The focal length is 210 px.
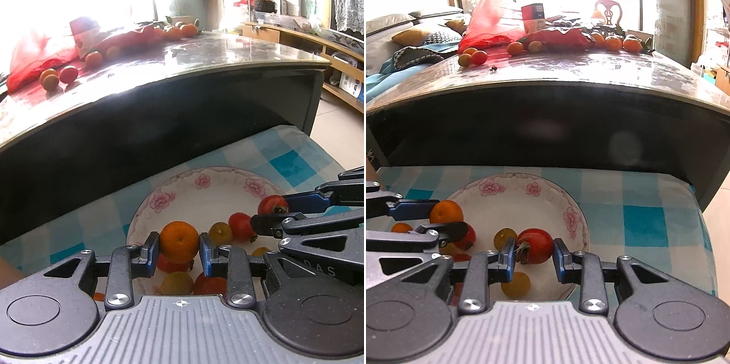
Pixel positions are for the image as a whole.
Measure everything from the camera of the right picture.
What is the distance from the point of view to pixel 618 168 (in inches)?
10.84

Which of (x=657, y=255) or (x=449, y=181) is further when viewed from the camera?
(x=449, y=181)

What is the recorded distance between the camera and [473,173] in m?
0.303

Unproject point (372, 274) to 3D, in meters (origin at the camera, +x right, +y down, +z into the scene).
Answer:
(-0.080, 0.042, 0.063)

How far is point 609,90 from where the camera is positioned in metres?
0.189

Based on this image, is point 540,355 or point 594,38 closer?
point 540,355

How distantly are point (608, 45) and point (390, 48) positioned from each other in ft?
3.780

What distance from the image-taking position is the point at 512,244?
11.8 centimetres

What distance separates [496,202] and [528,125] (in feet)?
0.334

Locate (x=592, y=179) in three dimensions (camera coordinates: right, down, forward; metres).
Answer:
(0.059, -0.004, 0.273)

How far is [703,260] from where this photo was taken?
0.181 m

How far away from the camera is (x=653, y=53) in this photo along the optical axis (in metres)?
0.444

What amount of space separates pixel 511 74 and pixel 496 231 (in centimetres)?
18.1

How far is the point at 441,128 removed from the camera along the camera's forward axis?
0.260m

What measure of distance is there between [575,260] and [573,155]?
18.7cm

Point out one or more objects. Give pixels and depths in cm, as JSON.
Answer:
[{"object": "red calyx-topped fruit", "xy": [536, 245], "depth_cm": 12.7}]

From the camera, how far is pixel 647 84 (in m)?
0.185

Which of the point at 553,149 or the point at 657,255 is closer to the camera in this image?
the point at 657,255
